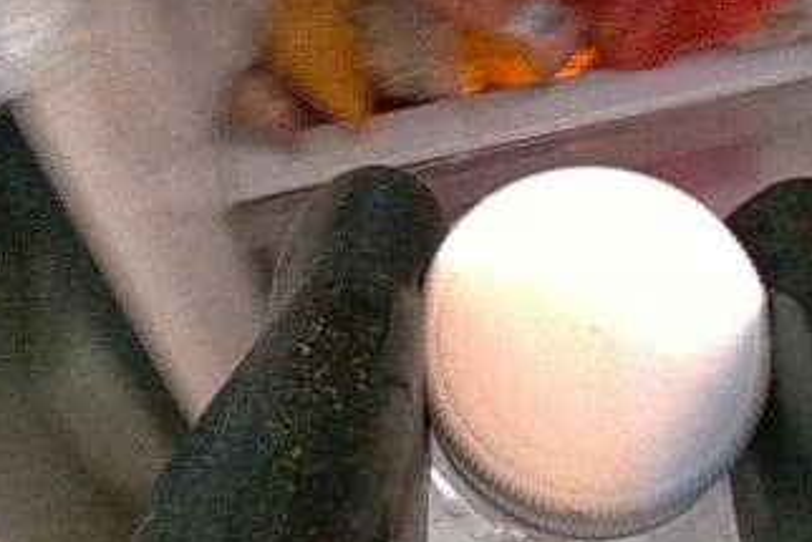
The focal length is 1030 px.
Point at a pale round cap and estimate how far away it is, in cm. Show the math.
Pixel: (598, 341)
Edge pixels: (595, 170), (595, 535)
Apparent size = 535 − 170 = 365 px
Real size ≈ 2.9 cm
Depth = focal length × real size / apparent size = 1030 × 2.9 / 365 = 8.2 cm
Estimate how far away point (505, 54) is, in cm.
57.1
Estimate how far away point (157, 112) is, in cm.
42.9
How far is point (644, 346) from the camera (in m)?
0.08
